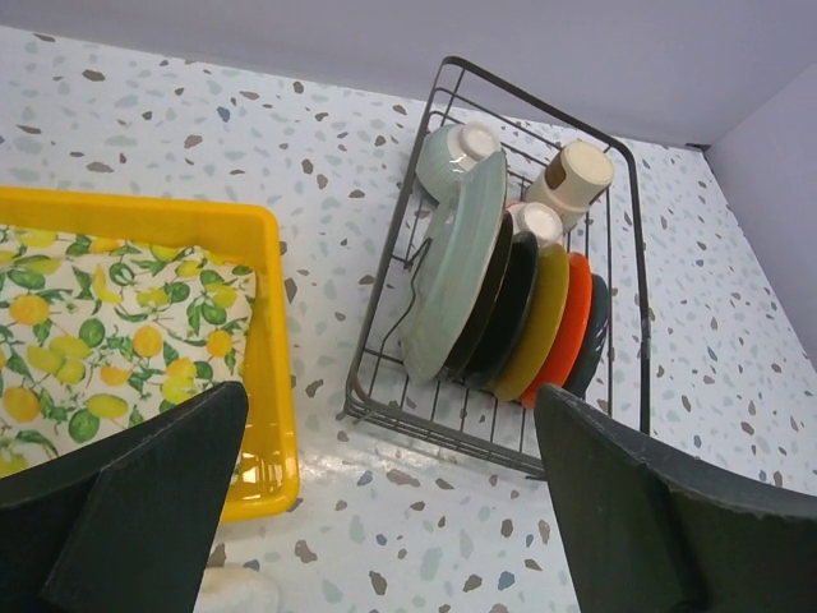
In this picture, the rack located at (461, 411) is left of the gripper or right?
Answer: right
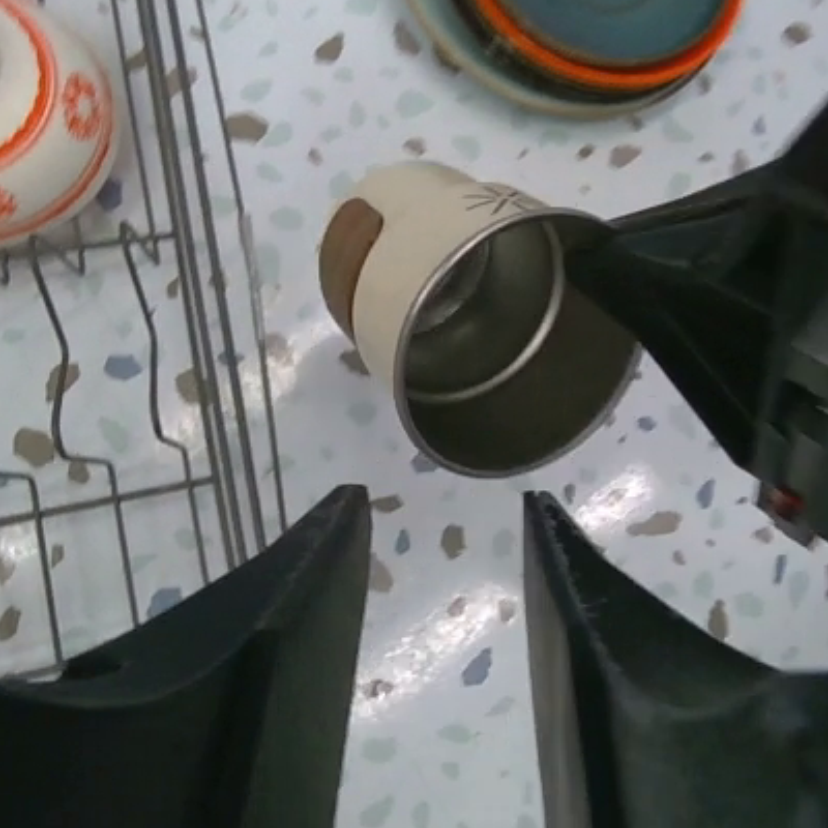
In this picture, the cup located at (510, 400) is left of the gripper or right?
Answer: right
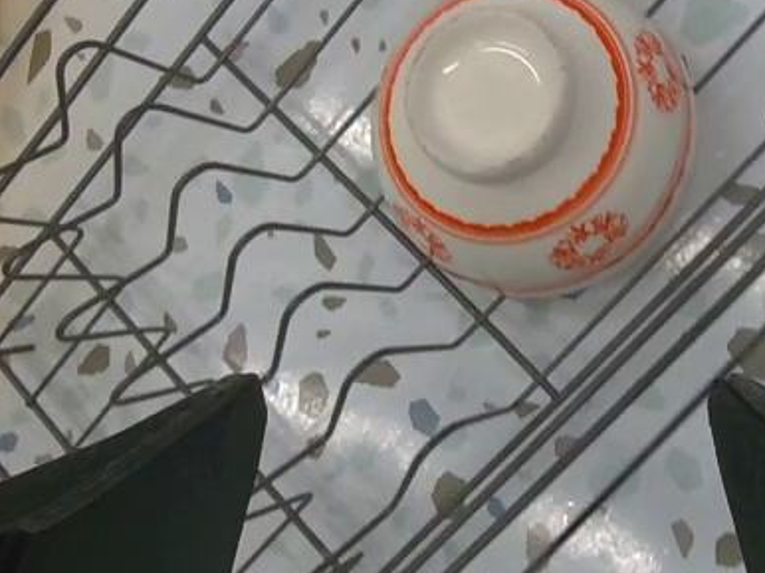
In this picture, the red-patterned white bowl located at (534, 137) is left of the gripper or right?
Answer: right
